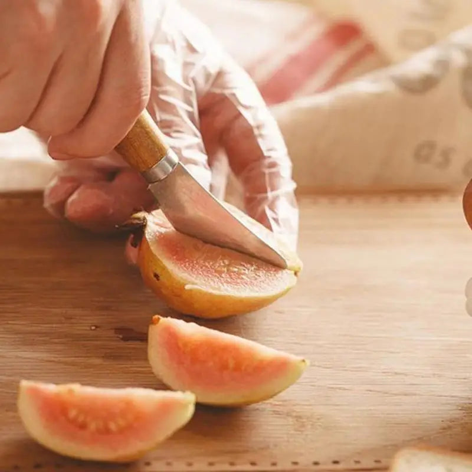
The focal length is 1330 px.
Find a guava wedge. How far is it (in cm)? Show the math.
Location: (102, 419)
Edge pixels: (19, 413), (187, 420)
Size in pixels = √((187 − 19)² + (420 − 413)²) = 168 px
Actual size ≈ 6.8 cm
Distance = focal length × actual size / size in pixels = 1330 × 6.8 / 168 = 53.8 cm
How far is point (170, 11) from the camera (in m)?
0.693
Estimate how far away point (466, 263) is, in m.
0.700
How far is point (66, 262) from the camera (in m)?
0.673
